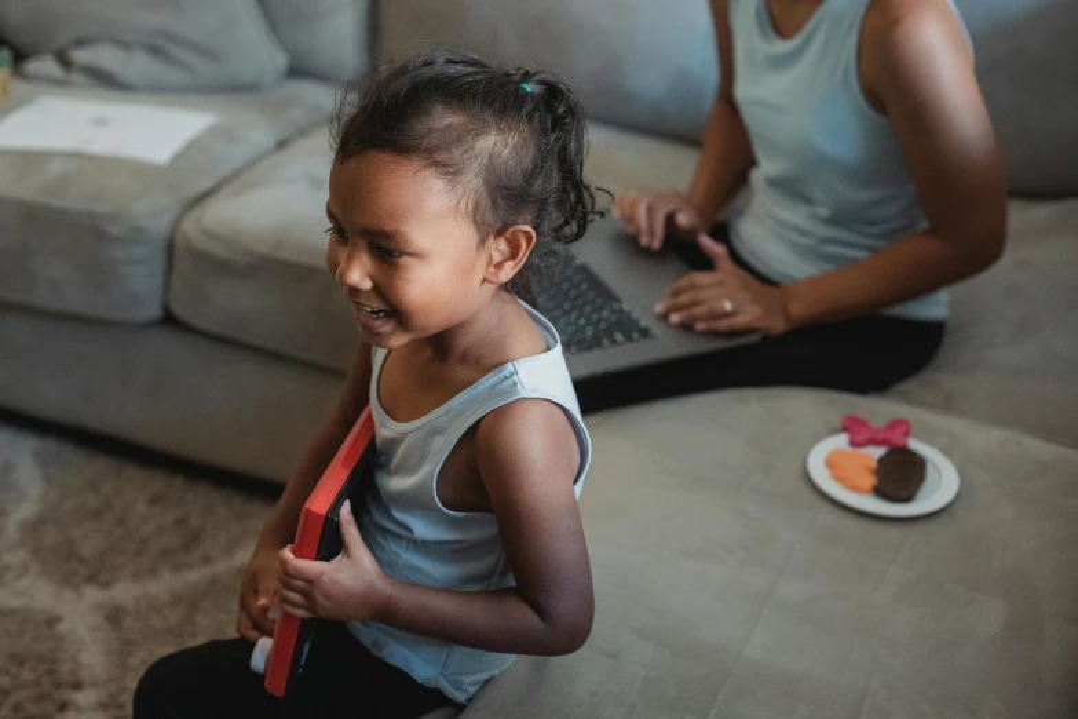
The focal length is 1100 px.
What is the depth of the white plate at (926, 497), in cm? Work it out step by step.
Endpoints: (805, 469), (960, 481)
Physical size ≈ 15.1 cm
Size in the image = √((960 − 805)² + (481 − 469)²) = 155 px
Depth = focal length × physical size / size in the image = 1100 × 15.1 / 155 = 107.2 cm
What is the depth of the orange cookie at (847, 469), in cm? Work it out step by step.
Endpoints: (824, 463), (877, 463)
Physical size ≈ 5.2 cm
Size in the image = 877 − 824 = 53 px
Depth = focal length × physical size / size in the image = 1100 × 5.2 / 53 = 107.9 cm
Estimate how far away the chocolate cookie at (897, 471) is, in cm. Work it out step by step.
Endpoints: (899, 446), (899, 503)
Physical size ≈ 5.5 cm
Size in the image = 503 − 446 = 57 px
Depth = focal length × physical size / size in the image = 1100 × 5.5 / 57 = 106.1 cm
